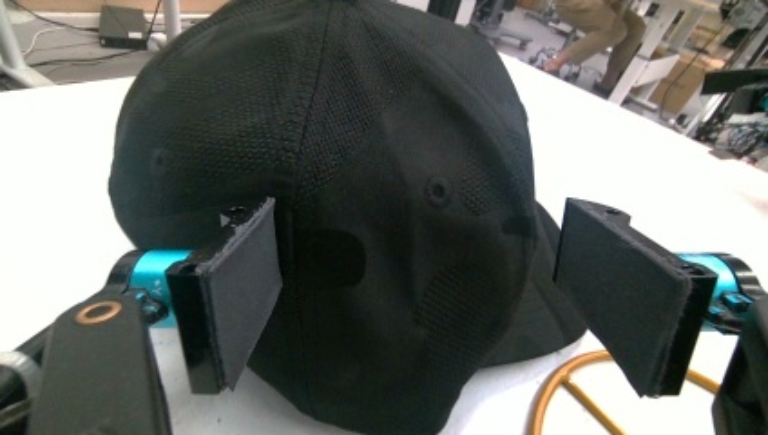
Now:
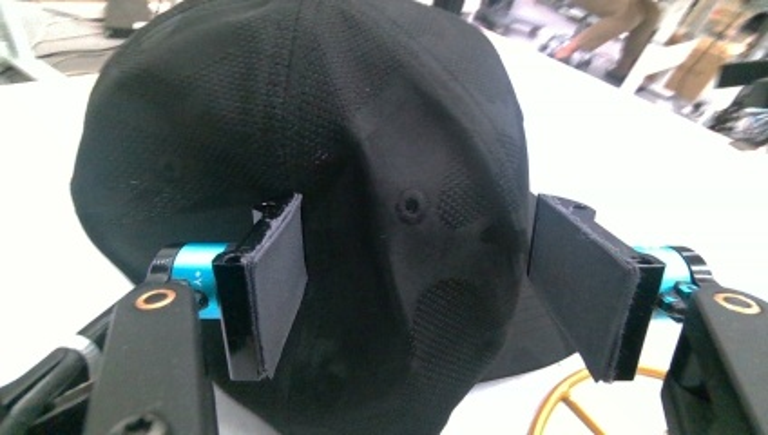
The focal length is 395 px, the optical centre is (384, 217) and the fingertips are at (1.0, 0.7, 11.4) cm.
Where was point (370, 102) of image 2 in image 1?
[393, 102]
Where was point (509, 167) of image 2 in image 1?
[519, 160]
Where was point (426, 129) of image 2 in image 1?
[445, 125]
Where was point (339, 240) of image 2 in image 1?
[363, 225]
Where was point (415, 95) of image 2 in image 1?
[433, 96]
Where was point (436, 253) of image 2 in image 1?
[457, 237]
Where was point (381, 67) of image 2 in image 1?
[402, 72]
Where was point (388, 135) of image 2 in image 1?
[411, 130]
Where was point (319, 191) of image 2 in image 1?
[347, 180]
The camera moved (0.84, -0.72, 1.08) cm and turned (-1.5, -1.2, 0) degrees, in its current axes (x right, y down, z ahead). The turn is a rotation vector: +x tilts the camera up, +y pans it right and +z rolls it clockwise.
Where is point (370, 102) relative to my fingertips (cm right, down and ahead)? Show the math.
In image 1: (393, 102)
Lens distortion: small
Without the rotation = (393, 102) rotated by (1.5, 1.2, 0) degrees = (401, 91)
Parallax in x = 401 - 370 = 31 px
Pixels from centre = 401 - 384 = 17 px
Depth = (focal length * move right - pixels from centre * move ahead) / parallax = (395 * 0.84 - 17 * 1.08) / 31 = (331.8 - 18.36) / 31 = 313.44 / 31 = 10.1 cm
Right of the camera = (x - centre x) * depth / focal length = (370 - 384) * 10.1 / 395 = -0.4 cm
Down from the camera = (y - centre y) * depth / focal length = (102 - 217) * 10.1 / 395 = -2.9 cm
Offset = (right, down, depth) - fingertips = (-0.4, -2.9, 10.1) - (1.0, 0.7, 11.4) = (-1.4, -3.6, -1.3) cm
Would the fingertips close on that exact spot? no
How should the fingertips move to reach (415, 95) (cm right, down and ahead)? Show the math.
In image 1: (433, 96)
Lens distortion: small
Without the rotation = (433, 96) rotated by (1.5, 1.2, 0) degrees = (442, 84)
Parallax in x = 442 - 415 = 27 px
Pixels from centre = 442 - 384 = 58 px
Depth = (focal length * move right - pixels from centre * move ahead) / parallax = (395 * 0.84 - 58 * 1.08) / 27 = (331.8 - 62.64) / 27 = 269.16 / 27 = 10.0 cm
Right of the camera = (x - centre x) * depth / focal length = (415 - 384) * 10.0 / 395 = 0.8 cm
Down from the camera = (y - centre y) * depth / focal length = (95 - 217) * 10.0 / 395 = -3.1 cm
Offset = (right, down, depth) - fingertips = (0.8, -3.1, 10.0) - (1.0, 0.7, 11.4) = (-0.2, -3.8, -1.4) cm
Would the fingertips close on that exact spot? no
